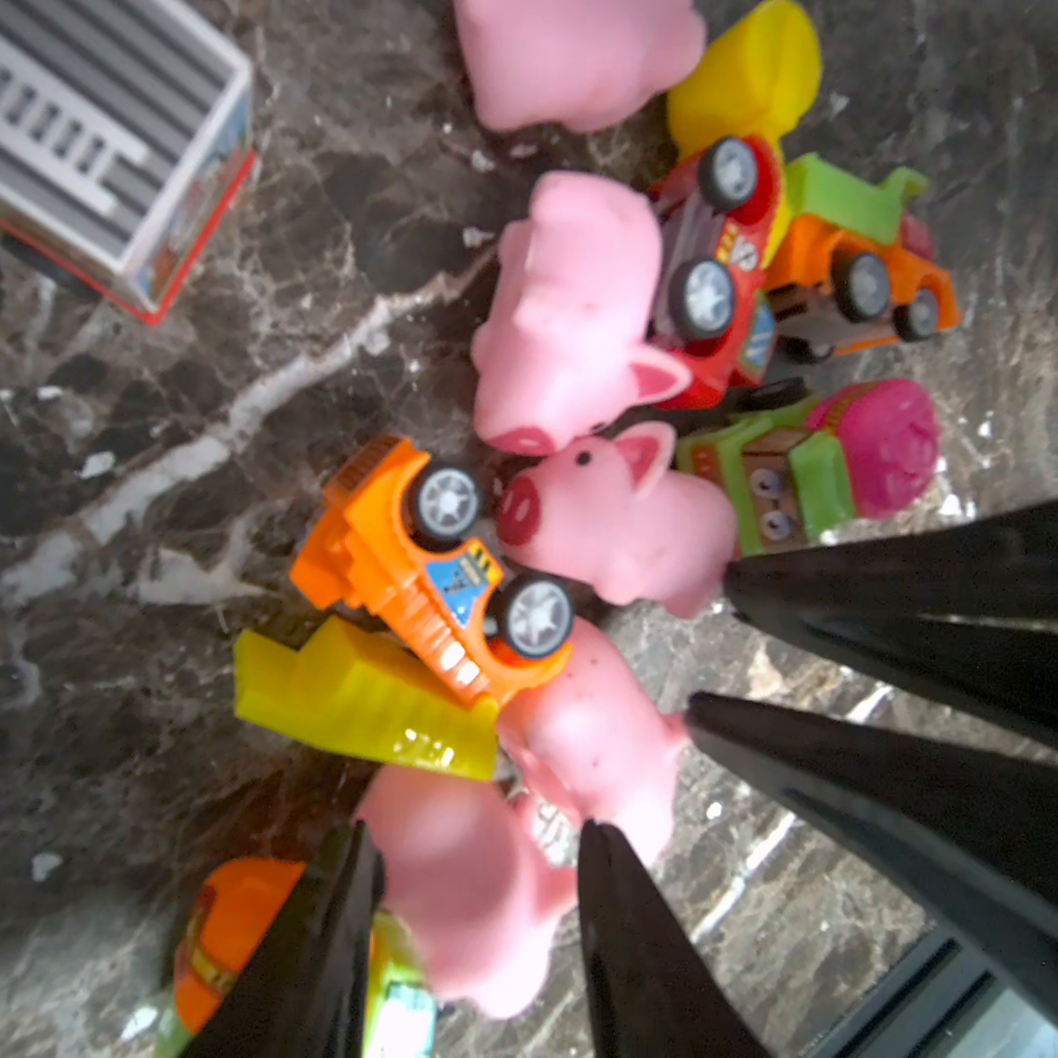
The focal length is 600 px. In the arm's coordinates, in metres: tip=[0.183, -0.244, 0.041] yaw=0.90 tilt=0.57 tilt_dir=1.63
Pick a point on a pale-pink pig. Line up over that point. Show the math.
Pale-pink pig: pixel (589, 740)
Where the gripper would land: (464, 830)
Offset right in the picture ≈ 0.023 m
Offset up in the picture ≈ 0.012 m
Picture right, in the arm's axes = (cos(yaw), sin(yaw)) = (cos(0.90), sin(0.90)) = (0.622, 0.783)
Picture up, in the arm's axes = (-sin(yaw), cos(yaw)) = (-0.783, 0.622)
Move = offset right * picture right + offset up * picture up = 0.023 * (0.622, 0.783) + 0.012 * (-0.783, 0.622) = (0.005, 0.025) m
Target = tip + move = (0.183, -0.244) + (0.005, 0.025) = (0.188, -0.219) m
Distance to move = sqrt(0.005^2 + 0.025^2) = 0.025 m
Lined up before the move (within 0.02 m)? 0.025 >= 0.02, so no
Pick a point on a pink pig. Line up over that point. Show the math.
Pink pig: pixel (565, 358)
Where the gripper would land: (464, 830)
Offset right in the picture ≈ 0.015 m
Offset up in the picture ≈ 0.073 m
Picture right, in the arm's axes = (cos(yaw), sin(yaw)) = (cos(0.90), sin(0.90)) = (0.622, 0.783)
Picture up, in the arm's axes = (-sin(yaw), cos(yaw)) = (-0.783, 0.622)
Move = offset right * picture right + offset up * picture up = 0.015 * (0.622, 0.783) + 0.073 * (-0.783, 0.622) = (-0.048, 0.057) m
Target = tip + move = (0.183, -0.244) + (-0.048, 0.057) = (0.135, -0.187) m
Distance to move = sqrt((-0.048)^2 + 0.057^2) = 0.075 m
Lined up before the move (within 0.02 m)? 0.075 >= 0.02, so no
